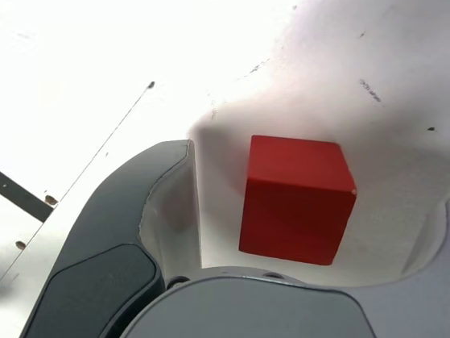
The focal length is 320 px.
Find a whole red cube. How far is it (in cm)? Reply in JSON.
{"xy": [296, 200], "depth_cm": 11.9}
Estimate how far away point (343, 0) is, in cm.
11.5
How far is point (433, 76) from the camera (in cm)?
12.2
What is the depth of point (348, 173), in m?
0.123
